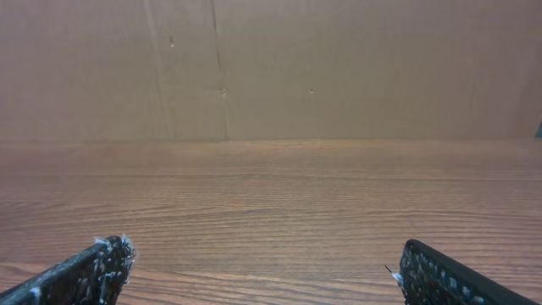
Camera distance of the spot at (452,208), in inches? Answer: ~15.0 inches
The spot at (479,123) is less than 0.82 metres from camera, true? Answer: yes
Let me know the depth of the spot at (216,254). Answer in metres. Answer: ~0.332 metres
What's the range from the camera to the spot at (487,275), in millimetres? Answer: ~282 millimetres
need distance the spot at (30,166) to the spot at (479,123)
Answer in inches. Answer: ~37.8 inches
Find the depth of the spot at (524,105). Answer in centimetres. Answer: ~54.7 centimetres
